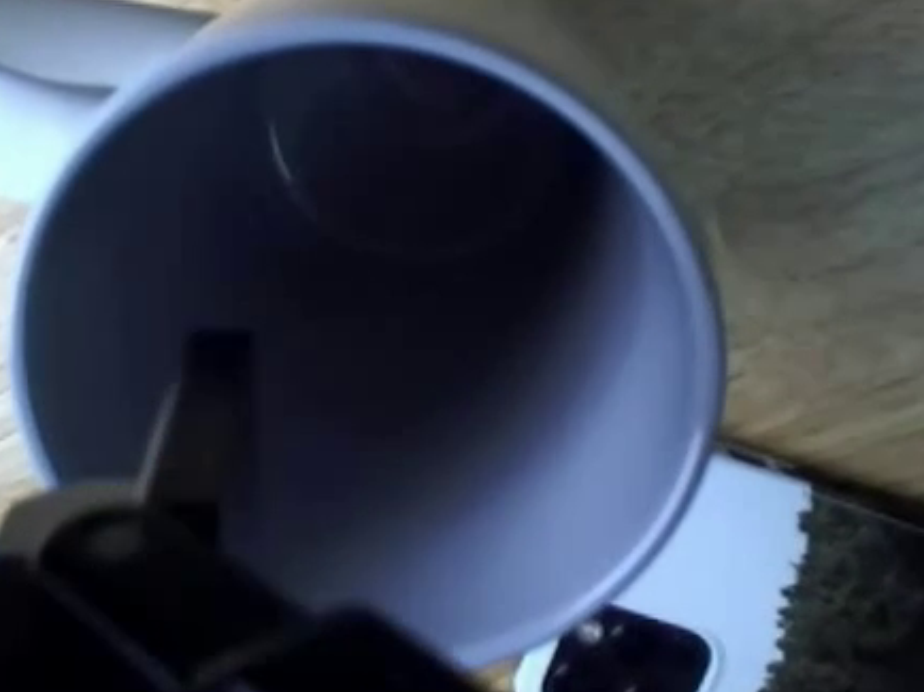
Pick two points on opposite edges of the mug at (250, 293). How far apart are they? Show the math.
True size ≈ 7.9 cm
Endpoints: (15, 412), (616, 109)
Size in pixels = sqrt((616 - 15)^2 + (412 - 109)^2) = 673 px
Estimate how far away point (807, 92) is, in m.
0.298
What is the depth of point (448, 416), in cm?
25.3
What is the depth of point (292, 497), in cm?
22.6
